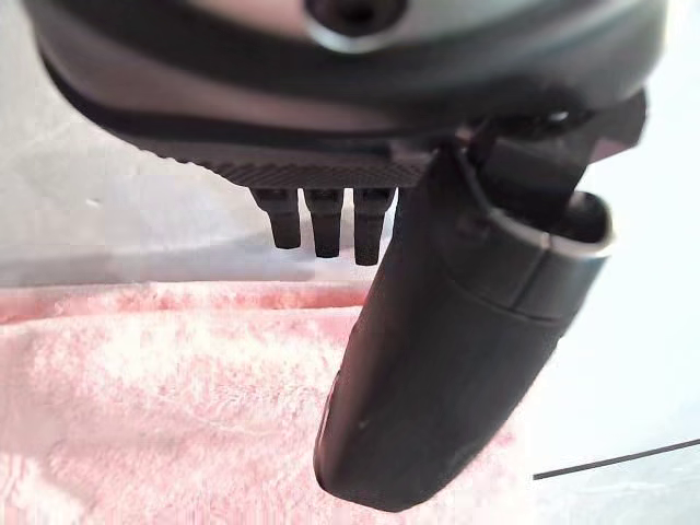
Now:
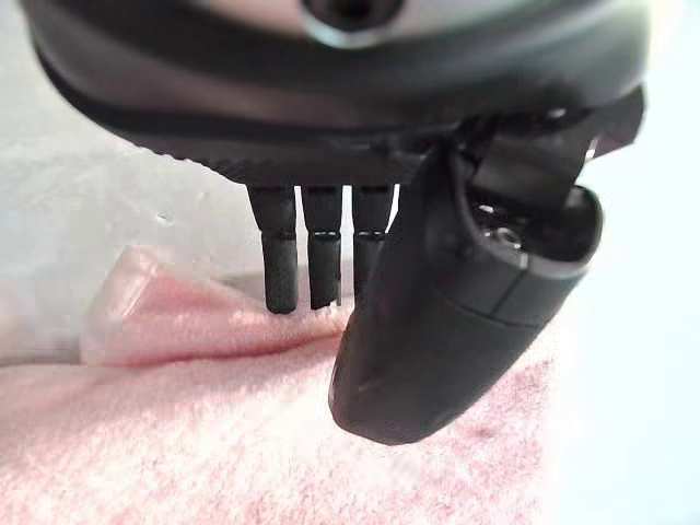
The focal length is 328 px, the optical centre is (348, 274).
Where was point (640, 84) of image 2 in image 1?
on the gripper
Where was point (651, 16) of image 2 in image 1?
on the gripper
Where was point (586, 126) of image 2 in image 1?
on the gripper
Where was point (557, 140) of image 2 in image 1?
on the gripper
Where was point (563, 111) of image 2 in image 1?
on the gripper
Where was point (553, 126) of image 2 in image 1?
on the gripper
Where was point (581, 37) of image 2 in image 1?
on the gripper
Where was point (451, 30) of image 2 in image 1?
on the gripper
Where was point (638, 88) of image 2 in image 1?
on the gripper
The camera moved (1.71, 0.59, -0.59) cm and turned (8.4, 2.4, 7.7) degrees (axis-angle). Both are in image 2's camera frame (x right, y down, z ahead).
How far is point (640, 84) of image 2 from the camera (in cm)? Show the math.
Match in image 1: it moves with the camera, so can't triangulate
Depth by eye ≈ 6.0 cm
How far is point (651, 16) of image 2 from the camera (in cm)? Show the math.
Match in image 1: it moves with the camera, so can't triangulate
Depth by eye ≈ 4.6 cm
